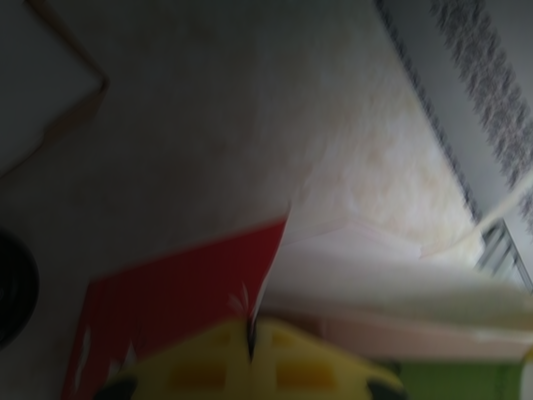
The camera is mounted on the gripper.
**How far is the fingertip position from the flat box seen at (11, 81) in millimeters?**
264 mm

